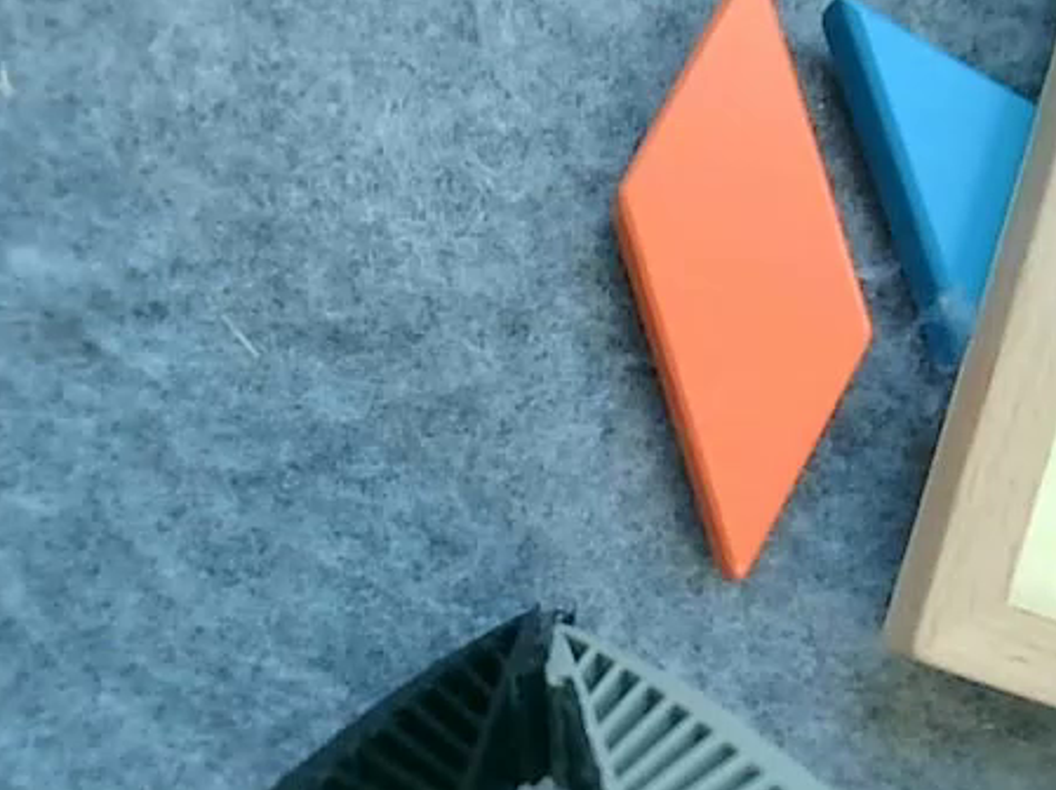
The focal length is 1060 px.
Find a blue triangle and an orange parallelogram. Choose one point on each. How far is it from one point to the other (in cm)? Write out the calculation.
Blue triangle: at (932, 142), depth ≈ 13.0 cm
Orange parallelogram: at (744, 288), depth ≈ 12.6 cm
Difference in the image plane ≈ 3.0 cm
Depth difference = 13.0 − 12.6 = 0.4 cm
Straight-line distance = √(difference in the image plane² + depth difference²) = √(3.0² + 0.4²) = 3.0 cm
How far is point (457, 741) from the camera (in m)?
0.104
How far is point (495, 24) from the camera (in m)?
0.132
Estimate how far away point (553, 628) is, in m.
0.127
